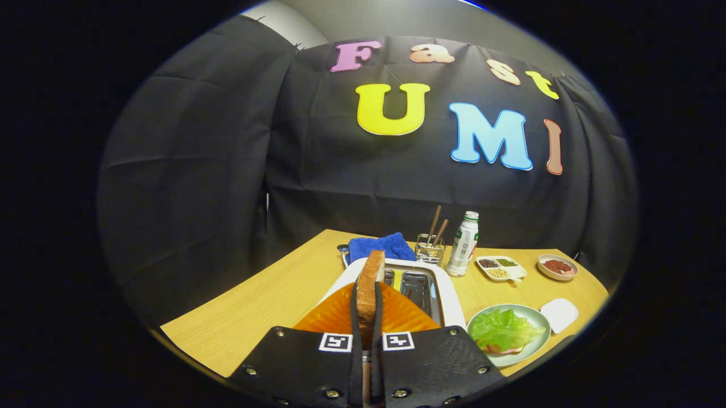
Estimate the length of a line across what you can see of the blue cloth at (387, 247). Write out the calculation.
Physical size ≈ 16.3 cm
Edges: (349, 249), (409, 246)
Size in pixels = sqrt((409 - 349)^2 + (249 - 246)^2) = 60 px
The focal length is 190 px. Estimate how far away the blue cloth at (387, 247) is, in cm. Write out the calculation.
Depth = focal length * physical size / size in pixels = 190 * 16.3 / 60 = 51.6 cm
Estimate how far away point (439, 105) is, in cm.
61.0
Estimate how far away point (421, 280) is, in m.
0.196
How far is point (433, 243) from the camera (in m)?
0.489
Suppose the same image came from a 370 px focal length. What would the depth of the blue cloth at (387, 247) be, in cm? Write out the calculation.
Depth = focal length * physical size / size in pixels = 370 * 16.3 / 60 = 100.5 cm
